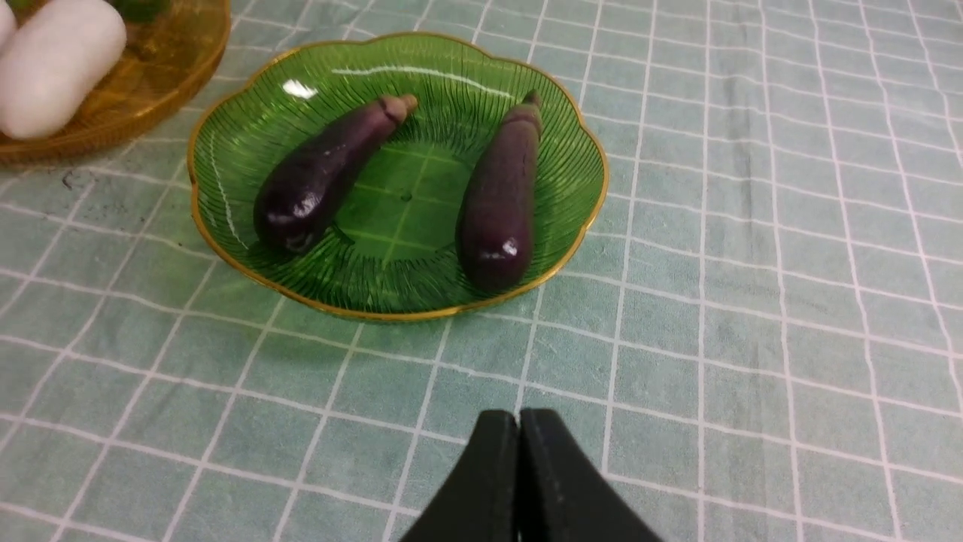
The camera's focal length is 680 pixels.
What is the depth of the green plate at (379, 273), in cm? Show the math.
Physical size ≈ 24.6 cm
Edge pixels: (193, 201), (604, 154)
Size in the image = √((604 - 193)² + (201 - 154)²) = 414 px
Distance = focal length · physical size / size in the image = 680 · 24.6 / 414 = 40.4 cm
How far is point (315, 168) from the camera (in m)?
0.398
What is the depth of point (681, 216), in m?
0.454
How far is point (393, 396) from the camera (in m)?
0.356
